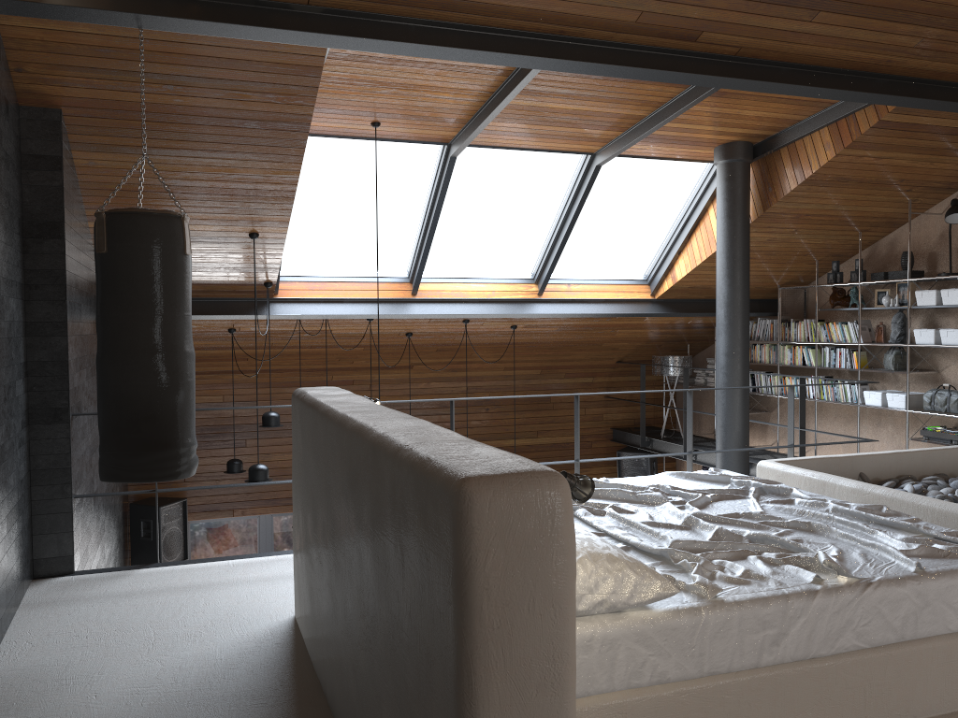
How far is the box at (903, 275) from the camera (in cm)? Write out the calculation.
Endpoints: (887, 275), (924, 273)
Physical size: about 33.2 cm
Size in the image = sqrt((924 - 887)^2 + (275 - 273)^2) = 37 px
Focal length: about 830 px
Depth = focal length * physical size / size in the image = 830 * 33.2 / 37 = 744.8 cm
